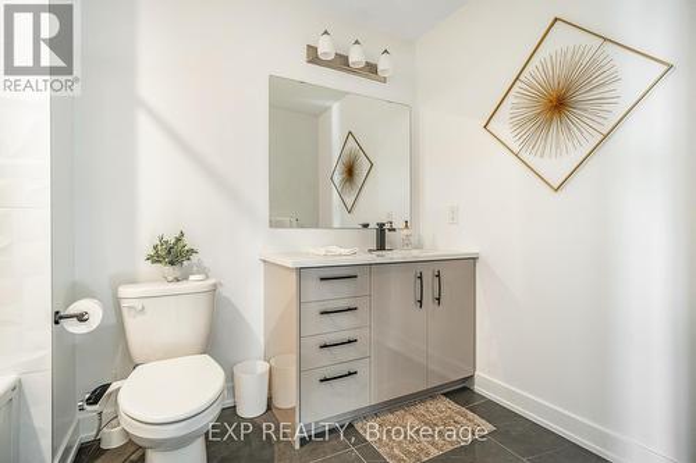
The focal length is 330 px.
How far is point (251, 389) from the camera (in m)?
1.85
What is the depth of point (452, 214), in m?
2.34
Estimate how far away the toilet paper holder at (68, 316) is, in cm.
137.9
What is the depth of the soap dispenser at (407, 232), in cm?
245.7
